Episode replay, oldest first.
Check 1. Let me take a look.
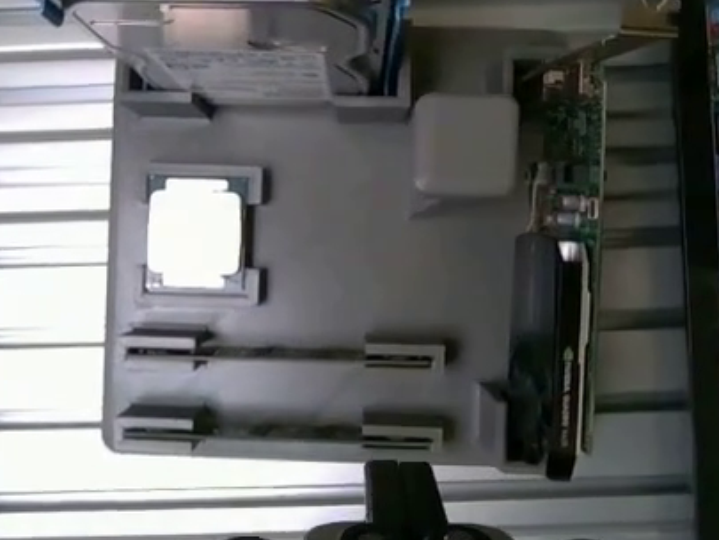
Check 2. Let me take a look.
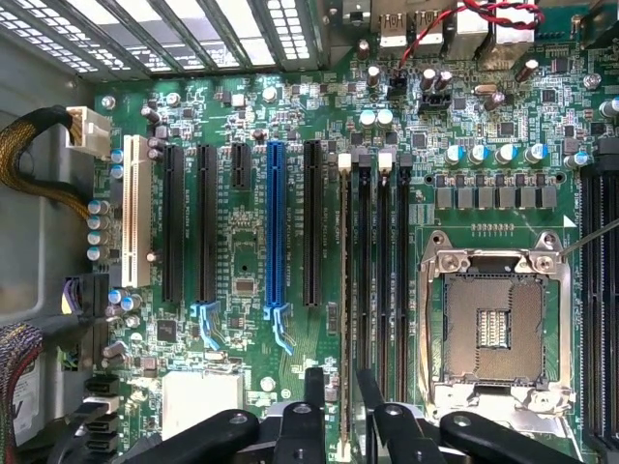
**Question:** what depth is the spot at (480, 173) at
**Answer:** The depth is 20.3 centimeters.

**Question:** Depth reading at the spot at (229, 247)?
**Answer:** Around 22.1 centimeters.

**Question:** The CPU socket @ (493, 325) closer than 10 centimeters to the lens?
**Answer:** No.

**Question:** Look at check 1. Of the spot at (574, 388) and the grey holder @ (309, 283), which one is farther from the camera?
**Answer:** The grey holder @ (309, 283) is further.

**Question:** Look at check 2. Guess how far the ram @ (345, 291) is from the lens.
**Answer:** It's roughly 20.9 centimeters from the lens.

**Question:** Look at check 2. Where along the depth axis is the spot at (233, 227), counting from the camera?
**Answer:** The camera is 22.1 centimeters from the spot at (233, 227).

